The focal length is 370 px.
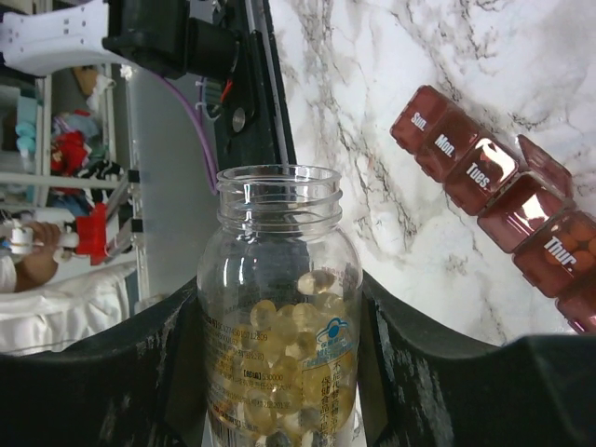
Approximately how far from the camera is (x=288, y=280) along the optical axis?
0.095m

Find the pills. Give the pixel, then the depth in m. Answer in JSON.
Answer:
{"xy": [279, 345], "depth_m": 0.093}

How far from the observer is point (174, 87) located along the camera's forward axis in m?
0.641

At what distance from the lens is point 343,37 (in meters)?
0.322

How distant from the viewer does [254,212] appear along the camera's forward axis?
0.097 meters

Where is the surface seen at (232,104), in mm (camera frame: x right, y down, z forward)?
(-87, -155, 468)

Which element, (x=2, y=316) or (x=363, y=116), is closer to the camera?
(x=363, y=116)

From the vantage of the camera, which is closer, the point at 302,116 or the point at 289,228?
the point at 289,228

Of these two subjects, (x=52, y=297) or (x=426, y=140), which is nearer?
(x=426, y=140)

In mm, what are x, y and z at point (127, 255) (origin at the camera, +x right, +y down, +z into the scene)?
(-500, 87, 1049)

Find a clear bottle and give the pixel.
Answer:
(277,279)

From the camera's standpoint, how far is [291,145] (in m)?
0.383

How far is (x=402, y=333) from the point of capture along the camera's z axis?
78 mm

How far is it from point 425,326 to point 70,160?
7.912 feet

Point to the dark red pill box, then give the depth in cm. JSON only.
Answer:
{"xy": [484, 182], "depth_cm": 20.1}

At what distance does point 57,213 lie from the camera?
6.965 ft

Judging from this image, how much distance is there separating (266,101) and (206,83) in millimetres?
170

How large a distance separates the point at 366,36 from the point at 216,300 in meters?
0.278

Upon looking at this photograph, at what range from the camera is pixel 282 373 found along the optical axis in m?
0.094

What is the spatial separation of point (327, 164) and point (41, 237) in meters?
0.858
